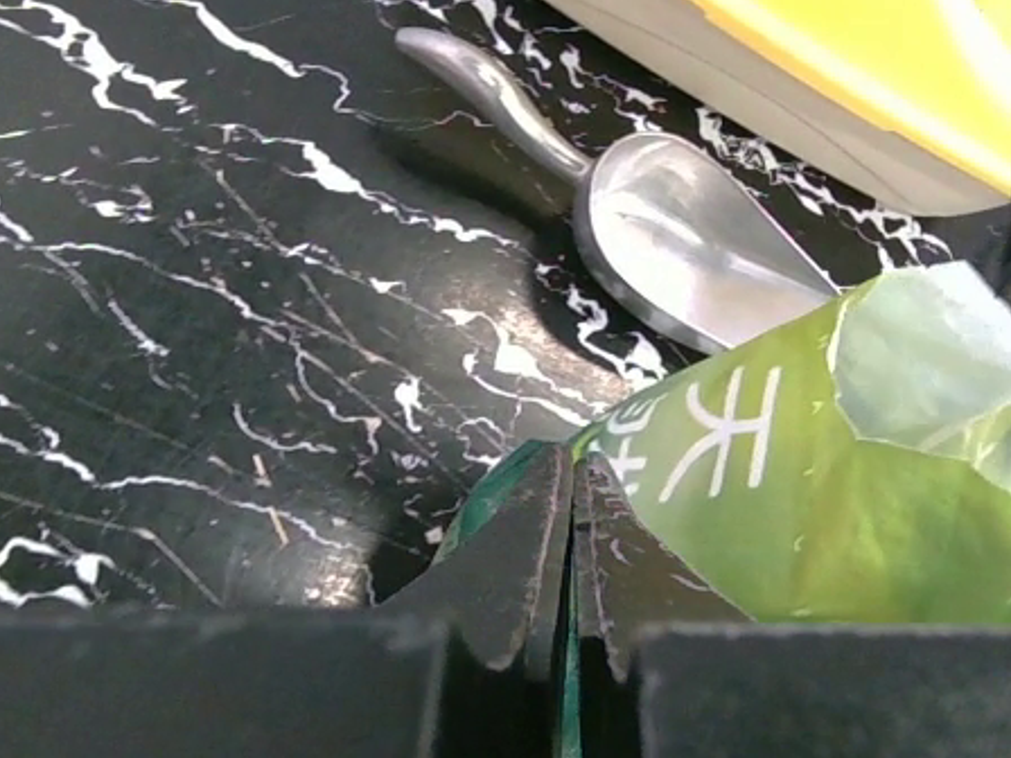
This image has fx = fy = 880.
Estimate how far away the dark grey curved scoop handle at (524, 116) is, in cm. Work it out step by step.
Real size ≈ 8.9 cm
Endpoints: (413, 27), (587, 167)
Size in the image = √((587 - 413)² + (167 - 27)²) = 223 px
Depth = focal length × real size / size in the image = 880 × 8.9 / 223 = 35.1 cm
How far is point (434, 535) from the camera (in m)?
0.338
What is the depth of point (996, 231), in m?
0.516
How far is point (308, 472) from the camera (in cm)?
32.7
